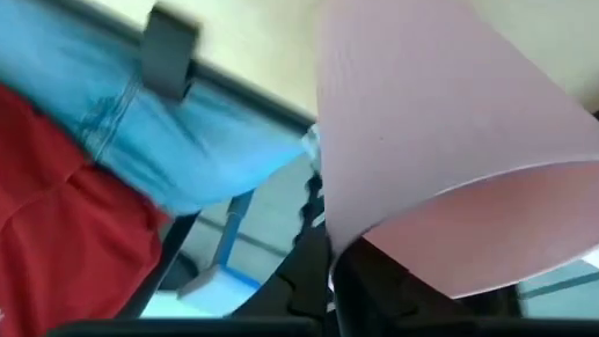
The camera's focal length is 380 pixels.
**Taking 5 cm as the threshold, is the pink cup near (461, 165) beyond it from the camera?
A) No
B) Yes**
B)

**How far does the red garment near (11, 198) lie from the point of view of this shot?
A) 23.0 cm
B) 41.8 cm**
B)

**What's the camera depth reading for the spot at pixel (130, 100)?
A) 13.9 cm
B) 25.7 cm
C) 47.5 cm**
C)

**Is the spot at pixel (315, 257) nearer the camera than the spot at pixel (43, 263), or is it the reverse?
A) the spot at pixel (43, 263)
B) the spot at pixel (315, 257)**
B)

**Tell me the distance from the camera to the spot at pixel (17, 224).
A) 19.8 cm
B) 42.1 cm
C) 28.9 cm
D) 61.5 cm**
B)

**From the camera's point of view, which is nearer: the spot at pixel (227, 136) or the spot at pixel (521, 272)?
A) the spot at pixel (227, 136)
B) the spot at pixel (521, 272)**
B)

**From the camera, how far is the spot at pixel (453, 160)?
A) 14.9 cm
B) 7.7 cm**
B)

**What's the distance between the pink cup near (461, 165) and the spot at pixel (130, 100)?
A) 96.4 cm
B) 47.9 cm
C) 194.0 cm
D) 23.8 cm**
B)

